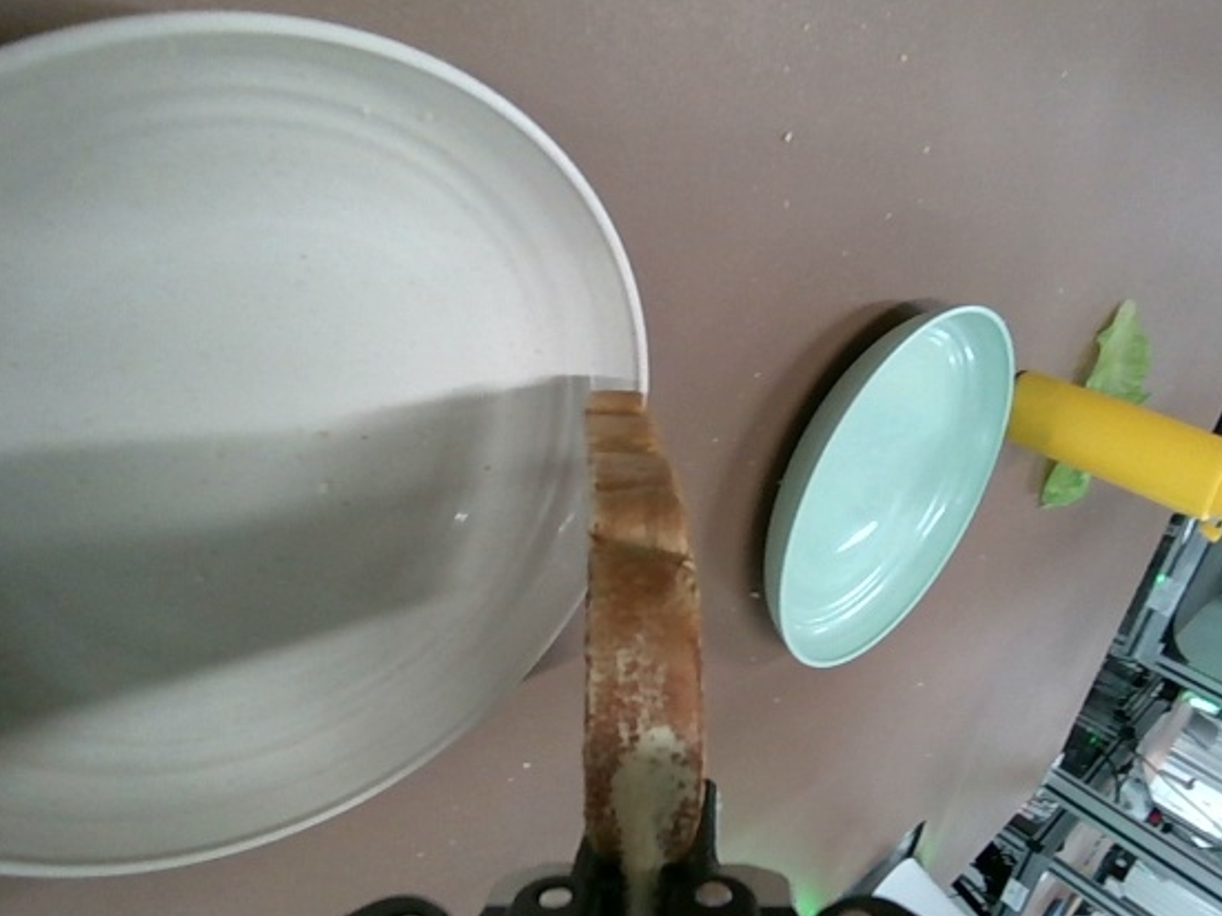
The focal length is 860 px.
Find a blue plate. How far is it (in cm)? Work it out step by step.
Position in the image: (894, 455)
Edge pixels: (796, 658), (971, 307)
Size in the image = √((971 − 796)² + (658 − 307)²) = 392 px
Actual size ≈ 19.6 cm
Depth = focal length × actual size / size in the image = 860 × 19.6 / 392 = 43.0 cm
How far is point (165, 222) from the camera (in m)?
0.170
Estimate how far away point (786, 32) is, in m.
0.283
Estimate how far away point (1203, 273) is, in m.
0.819
